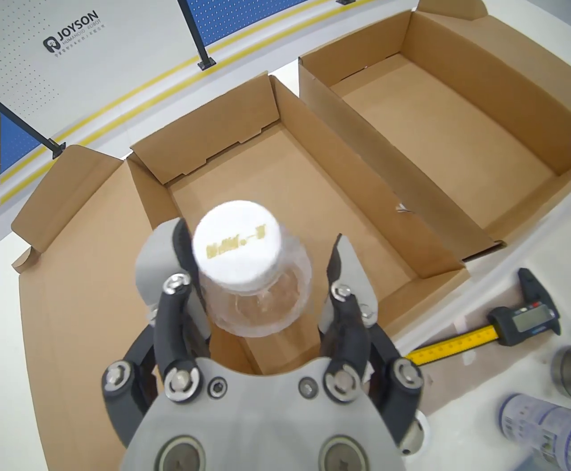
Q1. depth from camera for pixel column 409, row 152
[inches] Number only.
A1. 11.0

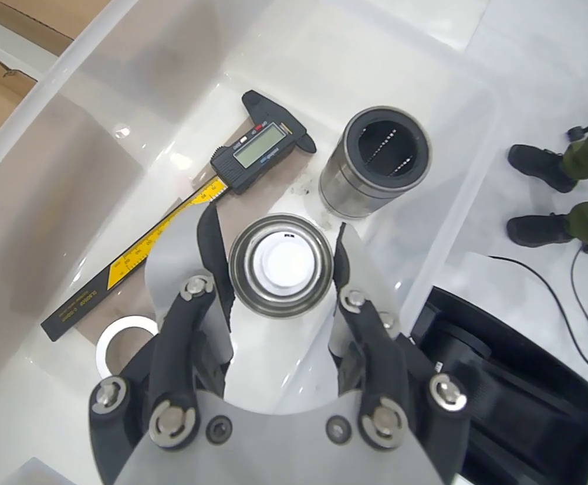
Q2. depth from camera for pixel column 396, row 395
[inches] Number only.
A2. 2.7

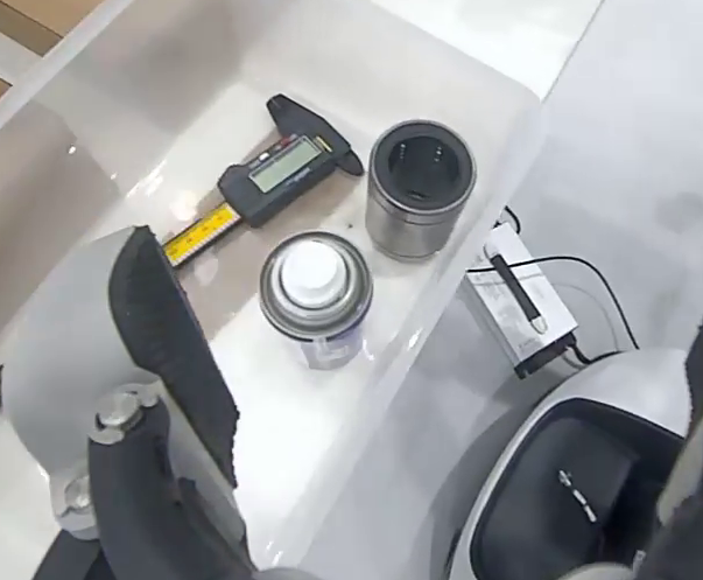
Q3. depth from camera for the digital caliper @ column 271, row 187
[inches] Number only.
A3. 12.6

